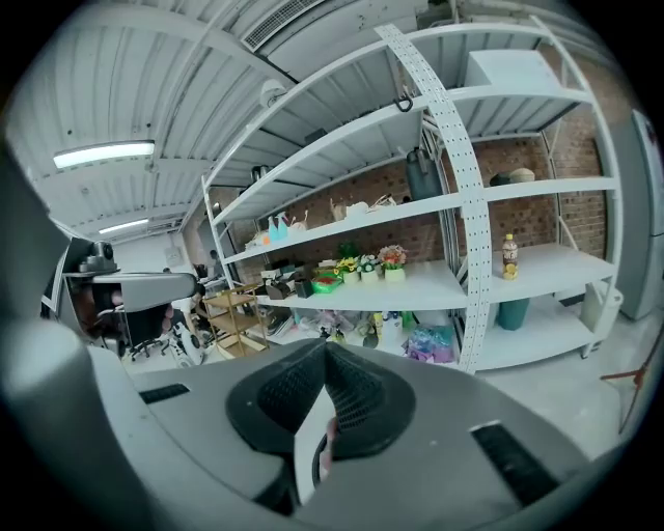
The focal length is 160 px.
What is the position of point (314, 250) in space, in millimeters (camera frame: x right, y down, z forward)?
(-130, -152, 1661)

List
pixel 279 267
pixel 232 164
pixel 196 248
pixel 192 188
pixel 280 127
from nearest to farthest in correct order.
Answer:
pixel 280 127 → pixel 232 164 → pixel 279 267 → pixel 192 188 → pixel 196 248

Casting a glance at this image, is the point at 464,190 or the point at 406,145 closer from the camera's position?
the point at 464,190

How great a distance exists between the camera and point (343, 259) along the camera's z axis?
3.662ft

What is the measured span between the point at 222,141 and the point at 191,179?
4.365 feet

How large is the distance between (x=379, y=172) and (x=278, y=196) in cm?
87.8

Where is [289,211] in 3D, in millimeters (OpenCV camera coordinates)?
(-407, -592, 1658)

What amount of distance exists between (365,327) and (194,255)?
5.167 metres

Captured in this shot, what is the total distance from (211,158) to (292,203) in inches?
82.25

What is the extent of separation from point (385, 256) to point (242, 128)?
262.5 cm

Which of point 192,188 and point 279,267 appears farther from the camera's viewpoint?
point 192,188

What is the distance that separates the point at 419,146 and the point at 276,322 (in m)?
1.905

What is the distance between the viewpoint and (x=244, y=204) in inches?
48.25

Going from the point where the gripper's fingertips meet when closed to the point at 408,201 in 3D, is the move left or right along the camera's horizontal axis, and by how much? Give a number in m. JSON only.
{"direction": "right", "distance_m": 0.376}

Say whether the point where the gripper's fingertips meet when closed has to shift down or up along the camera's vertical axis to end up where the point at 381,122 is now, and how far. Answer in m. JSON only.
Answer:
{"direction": "up", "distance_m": 0.649}

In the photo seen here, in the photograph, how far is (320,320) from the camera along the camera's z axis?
1443mm

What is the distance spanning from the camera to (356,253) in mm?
1185

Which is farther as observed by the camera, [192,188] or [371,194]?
[192,188]

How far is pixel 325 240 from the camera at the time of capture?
1561mm

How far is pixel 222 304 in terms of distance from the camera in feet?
3.733

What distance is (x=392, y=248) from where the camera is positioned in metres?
0.998

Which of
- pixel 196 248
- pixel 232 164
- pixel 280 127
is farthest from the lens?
pixel 196 248

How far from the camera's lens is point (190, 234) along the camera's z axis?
3.749m

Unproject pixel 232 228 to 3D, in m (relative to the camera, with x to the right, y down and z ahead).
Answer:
(-1.566, -0.603, 2.369)

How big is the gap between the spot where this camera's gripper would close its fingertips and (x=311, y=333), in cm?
128.2

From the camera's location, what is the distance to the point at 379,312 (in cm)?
102.0

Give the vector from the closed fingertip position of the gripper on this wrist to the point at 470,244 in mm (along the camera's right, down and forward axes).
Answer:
(559, -132, 375)
